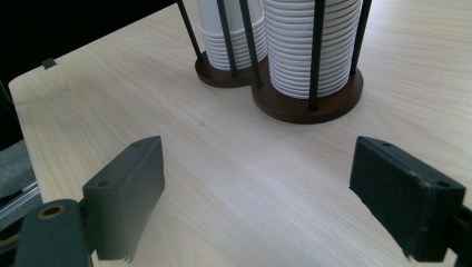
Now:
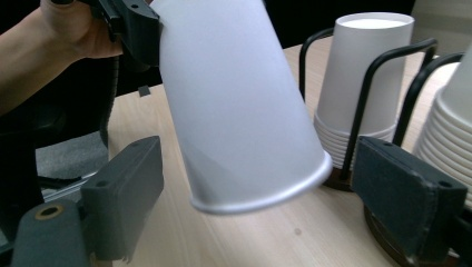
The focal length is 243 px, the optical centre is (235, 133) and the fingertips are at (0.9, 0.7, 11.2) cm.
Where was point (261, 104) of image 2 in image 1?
out of view
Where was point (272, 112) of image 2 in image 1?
out of view
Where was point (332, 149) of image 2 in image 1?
[215, 53]
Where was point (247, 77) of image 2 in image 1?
out of view
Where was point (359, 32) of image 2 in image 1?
out of view
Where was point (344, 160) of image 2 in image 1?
[229, 61]
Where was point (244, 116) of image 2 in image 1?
out of view
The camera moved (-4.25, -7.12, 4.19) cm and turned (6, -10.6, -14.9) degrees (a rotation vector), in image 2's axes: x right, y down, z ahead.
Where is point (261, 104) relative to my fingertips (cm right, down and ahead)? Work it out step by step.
Match in image 1: out of view, so can't triangulate
Estimated depth ≈ 10.6 cm
Right of the camera = (x - centre x) * depth / focal length = (261 - 235) * 10.6 / 243 = 1.1 cm
Down from the camera = (y - centre y) * depth / focal length = (104 - 133) * 10.6 / 243 = -1.3 cm
From the fingertips = (right, down, depth) - fingertips = (1.1, -1.3, 10.6) - (0.9, 0.7, 11.2) = (0.2, -2.0, -0.6) cm
Between the fingers? no
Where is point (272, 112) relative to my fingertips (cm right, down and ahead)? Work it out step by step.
Match in image 1: out of view, so can't triangulate
Estimated depth ≈ 10.7 cm
Right of the camera = (x - centre x) * depth / focal length = (272 - 235) * 10.7 / 243 = 1.6 cm
Down from the camera = (y - centre y) * depth / focal length = (112 - 133) * 10.7 / 243 = -0.9 cm
From the fingertips = (right, down, depth) - fingertips = (1.6, -0.9, 10.7) - (0.9, 0.7, 11.2) = (0.7, -1.6, -0.5) cm
Between the fingers? maybe
